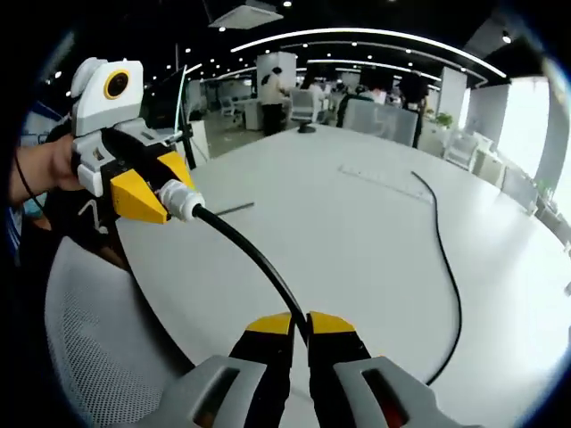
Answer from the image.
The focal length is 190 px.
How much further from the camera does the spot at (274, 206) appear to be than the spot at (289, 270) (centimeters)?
12.6cm
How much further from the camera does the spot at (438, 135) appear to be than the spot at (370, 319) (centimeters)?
194.1cm
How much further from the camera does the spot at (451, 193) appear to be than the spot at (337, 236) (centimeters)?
14.3cm
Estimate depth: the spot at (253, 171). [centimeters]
54.1cm
